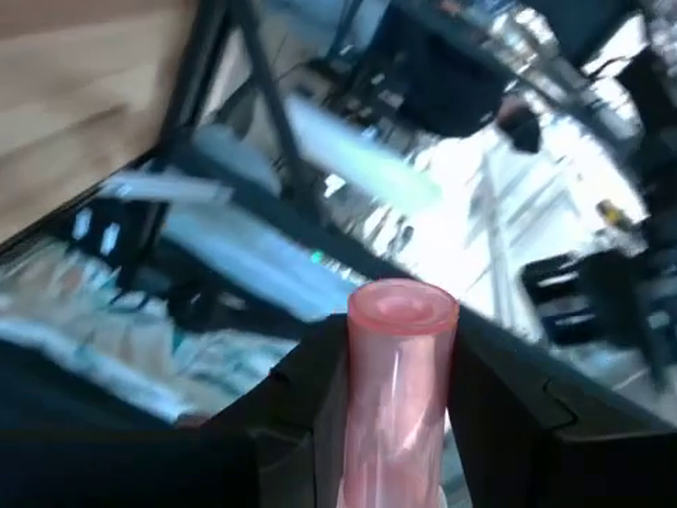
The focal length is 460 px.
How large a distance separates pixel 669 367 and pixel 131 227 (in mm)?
651

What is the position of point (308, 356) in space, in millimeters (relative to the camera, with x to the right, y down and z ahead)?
(-5, 18, 81)

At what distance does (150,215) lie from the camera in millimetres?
653

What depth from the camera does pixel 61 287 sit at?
262.1 centimetres

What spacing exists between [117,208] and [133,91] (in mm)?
232

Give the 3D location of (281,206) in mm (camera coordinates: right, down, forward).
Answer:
(-74, -62, 605)

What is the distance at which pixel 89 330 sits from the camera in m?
2.544

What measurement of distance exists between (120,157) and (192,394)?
2.318 m

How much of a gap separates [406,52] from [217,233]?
2726mm

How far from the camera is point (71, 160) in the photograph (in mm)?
427

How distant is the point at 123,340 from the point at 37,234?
2400mm

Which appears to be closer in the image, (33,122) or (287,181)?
(33,122)

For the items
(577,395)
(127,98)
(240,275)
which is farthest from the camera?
(240,275)

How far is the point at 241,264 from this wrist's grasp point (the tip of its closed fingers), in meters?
2.960

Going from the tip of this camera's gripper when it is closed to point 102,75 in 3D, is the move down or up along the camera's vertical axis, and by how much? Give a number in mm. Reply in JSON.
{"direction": "up", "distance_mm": 172}

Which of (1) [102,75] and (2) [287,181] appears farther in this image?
(2) [287,181]

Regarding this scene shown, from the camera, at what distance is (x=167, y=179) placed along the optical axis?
1.867 ft

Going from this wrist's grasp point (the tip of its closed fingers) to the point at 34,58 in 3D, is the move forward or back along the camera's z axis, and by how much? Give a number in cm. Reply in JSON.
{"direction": "forward", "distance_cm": 20.8}

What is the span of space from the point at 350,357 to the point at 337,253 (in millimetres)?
515

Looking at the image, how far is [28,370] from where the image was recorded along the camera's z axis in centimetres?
221.5

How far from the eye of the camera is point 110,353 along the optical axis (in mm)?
2509

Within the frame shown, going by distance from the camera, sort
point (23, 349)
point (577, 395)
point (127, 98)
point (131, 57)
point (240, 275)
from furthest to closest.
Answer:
point (240, 275), point (23, 349), point (127, 98), point (131, 57), point (577, 395)

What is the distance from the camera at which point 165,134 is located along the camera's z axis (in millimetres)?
583

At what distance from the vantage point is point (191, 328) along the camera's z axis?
744 millimetres

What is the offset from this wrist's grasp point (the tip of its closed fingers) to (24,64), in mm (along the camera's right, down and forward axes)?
(-223, -146, 203)

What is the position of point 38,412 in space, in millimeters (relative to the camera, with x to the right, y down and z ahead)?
(-1358, 721, 2120)
